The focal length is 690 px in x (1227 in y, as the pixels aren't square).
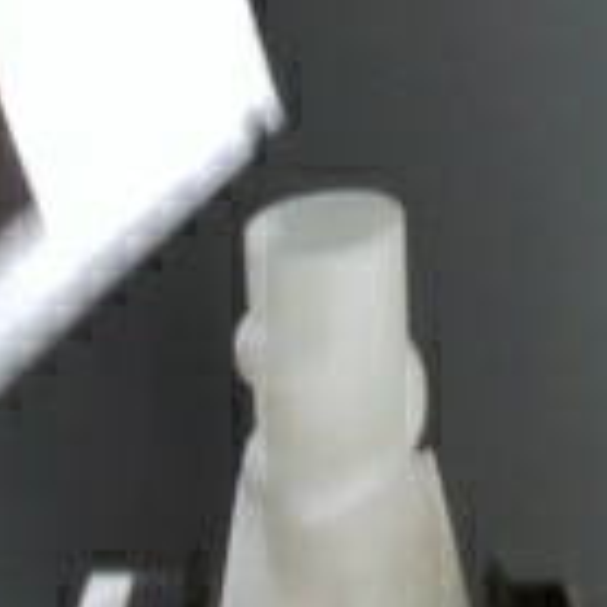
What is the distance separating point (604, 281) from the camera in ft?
0.535

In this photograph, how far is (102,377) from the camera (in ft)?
0.528

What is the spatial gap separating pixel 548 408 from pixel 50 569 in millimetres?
121

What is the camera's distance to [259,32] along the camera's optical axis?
15.2cm

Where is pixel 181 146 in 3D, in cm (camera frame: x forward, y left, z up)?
(15.4, 2.7, 2.0)

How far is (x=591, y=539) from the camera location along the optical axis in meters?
0.172

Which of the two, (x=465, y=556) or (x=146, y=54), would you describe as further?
(x=465, y=556)

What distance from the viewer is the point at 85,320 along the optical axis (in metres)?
0.159

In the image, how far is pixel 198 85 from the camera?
0.153 m

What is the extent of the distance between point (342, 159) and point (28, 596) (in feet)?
0.313

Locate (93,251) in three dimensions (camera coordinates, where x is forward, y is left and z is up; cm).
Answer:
(15.7, 4.8, 0.7)

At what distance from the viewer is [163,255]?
0.158 m

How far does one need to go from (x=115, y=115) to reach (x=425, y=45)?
0.229 feet

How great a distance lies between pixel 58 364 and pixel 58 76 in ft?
0.122

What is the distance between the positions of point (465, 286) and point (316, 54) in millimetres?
46

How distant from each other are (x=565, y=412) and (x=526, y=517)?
0.017 m

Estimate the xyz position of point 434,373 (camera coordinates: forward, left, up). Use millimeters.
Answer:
(164, -31, -9)

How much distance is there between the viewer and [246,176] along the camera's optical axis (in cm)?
15.6

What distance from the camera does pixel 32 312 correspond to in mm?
158
